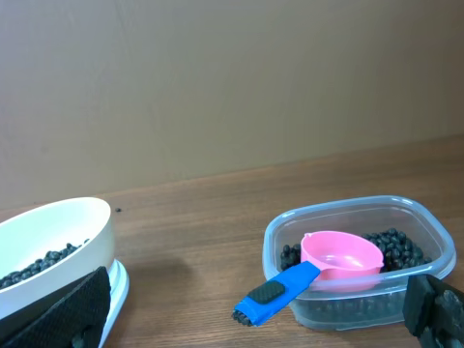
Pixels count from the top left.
the white bowl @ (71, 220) distance (gripper tips) (metres): 0.394
range to the pink scoop @ (346, 256) (metres): 0.301
L/R of the pink scoop @ (346, 256) w.r.t. gripper: right
